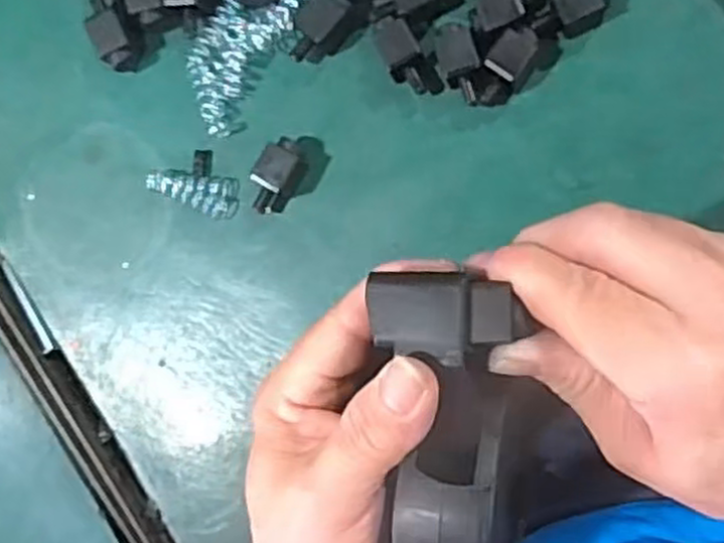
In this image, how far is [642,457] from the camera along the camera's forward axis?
21.8cm

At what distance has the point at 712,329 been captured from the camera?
19.0 centimetres

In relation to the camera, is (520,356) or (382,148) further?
(382,148)

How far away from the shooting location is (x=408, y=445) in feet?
0.745

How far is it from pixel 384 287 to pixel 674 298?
0.086m

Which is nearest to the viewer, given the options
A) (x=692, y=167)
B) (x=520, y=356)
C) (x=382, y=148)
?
(x=520, y=356)

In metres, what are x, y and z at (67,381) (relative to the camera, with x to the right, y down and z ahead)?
(-0.154, 0.060, 0.430)

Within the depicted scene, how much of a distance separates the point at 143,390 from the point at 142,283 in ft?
0.186

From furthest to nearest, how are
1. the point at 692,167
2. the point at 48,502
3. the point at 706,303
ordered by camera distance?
the point at 48,502 → the point at 692,167 → the point at 706,303

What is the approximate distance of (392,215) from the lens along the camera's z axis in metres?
0.379

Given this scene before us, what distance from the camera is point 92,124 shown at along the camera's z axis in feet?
1.408

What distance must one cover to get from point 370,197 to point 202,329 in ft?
0.376

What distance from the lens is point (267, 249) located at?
403mm

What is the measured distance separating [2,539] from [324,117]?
0.941 ft

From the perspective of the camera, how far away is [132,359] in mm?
422

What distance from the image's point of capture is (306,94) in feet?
1.304

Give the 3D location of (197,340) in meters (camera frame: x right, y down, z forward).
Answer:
(-0.084, 0.037, 0.414)

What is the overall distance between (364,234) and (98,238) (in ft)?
0.477

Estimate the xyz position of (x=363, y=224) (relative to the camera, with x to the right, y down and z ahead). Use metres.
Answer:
(0.002, -0.023, 0.384)

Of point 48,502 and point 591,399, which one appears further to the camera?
point 48,502

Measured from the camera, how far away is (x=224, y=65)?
0.400 meters

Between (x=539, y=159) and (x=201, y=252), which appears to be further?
(x=201, y=252)

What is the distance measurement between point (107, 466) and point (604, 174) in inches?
11.79
